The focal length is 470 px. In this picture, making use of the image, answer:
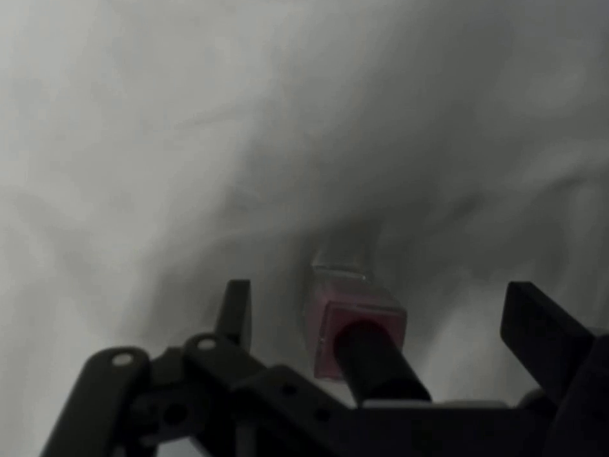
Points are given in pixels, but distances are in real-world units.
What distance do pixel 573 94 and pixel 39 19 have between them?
7.64 inches

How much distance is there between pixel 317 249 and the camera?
0.595 feet

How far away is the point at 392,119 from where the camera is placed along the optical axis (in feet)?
0.581

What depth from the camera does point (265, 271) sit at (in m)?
0.180

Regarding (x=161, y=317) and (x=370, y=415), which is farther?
(x=161, y=317)

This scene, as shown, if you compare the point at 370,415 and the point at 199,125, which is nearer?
the point at 370,415

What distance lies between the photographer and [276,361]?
0.186 m

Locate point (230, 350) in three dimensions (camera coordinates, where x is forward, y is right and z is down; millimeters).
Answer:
(113, -18, 29)

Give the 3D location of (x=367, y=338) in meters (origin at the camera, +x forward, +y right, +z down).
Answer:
(0.134, 0.018, 0.031)

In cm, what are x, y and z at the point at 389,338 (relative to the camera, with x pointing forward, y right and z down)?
(13.8, 2.5, 3.2)

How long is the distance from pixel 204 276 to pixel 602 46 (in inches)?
6.76

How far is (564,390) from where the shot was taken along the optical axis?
0.130 m

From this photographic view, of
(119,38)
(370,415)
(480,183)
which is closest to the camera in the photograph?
(370,415)

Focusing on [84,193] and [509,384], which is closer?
[84,193]

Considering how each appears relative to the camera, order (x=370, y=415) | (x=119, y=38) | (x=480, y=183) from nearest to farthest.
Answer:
(x=370, y=415) → (x=119, y=38) → (x=480, y=183)

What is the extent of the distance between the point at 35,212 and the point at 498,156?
0.569 feet

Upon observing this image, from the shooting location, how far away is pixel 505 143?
18.3 cm

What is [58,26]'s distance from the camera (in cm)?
16.1

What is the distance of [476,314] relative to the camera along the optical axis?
0.630 ft

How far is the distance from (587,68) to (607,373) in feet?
0.424

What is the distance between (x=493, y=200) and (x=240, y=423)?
13.5 centimetres

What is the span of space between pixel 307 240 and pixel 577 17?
129 mm

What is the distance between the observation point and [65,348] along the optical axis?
0.176 m
